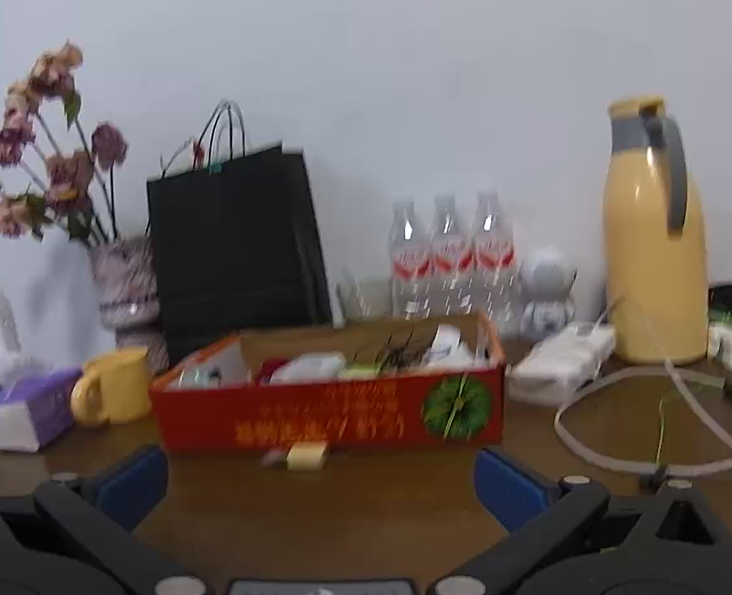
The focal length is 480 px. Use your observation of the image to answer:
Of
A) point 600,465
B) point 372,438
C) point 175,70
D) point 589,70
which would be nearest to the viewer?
point 600,465

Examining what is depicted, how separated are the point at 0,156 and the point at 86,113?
23.2 centimetres

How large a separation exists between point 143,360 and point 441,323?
0.385 m

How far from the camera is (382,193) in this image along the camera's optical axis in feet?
2.426

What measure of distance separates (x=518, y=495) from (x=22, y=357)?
2.069 feet

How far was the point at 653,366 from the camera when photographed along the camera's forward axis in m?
0.483

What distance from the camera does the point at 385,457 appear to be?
0.387m

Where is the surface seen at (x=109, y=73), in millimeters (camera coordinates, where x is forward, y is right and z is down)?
(775, -492, -458)

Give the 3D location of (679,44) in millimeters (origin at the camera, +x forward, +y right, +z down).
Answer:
(596, 537, -436)

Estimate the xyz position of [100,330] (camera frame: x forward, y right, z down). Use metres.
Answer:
(0.882, -0.547, 0.061)

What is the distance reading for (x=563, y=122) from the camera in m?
0.667

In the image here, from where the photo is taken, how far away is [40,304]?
2.969ft

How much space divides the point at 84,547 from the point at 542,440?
1.252ft

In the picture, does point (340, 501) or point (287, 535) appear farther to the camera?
point (340, 501)

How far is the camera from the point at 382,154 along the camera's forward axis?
727mm

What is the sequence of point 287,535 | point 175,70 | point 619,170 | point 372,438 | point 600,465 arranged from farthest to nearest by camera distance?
point 175,70 > point 619,170 > point 372,438 > point 600,465 > point 287,535

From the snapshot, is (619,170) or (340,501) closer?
(340,501)

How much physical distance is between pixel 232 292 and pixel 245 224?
104 mm

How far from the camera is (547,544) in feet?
0.216

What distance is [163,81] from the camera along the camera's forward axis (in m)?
0.762

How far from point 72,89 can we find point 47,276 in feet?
1.734

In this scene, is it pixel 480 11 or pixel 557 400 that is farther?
pixel 480 11

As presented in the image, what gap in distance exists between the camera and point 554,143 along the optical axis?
67.7cm
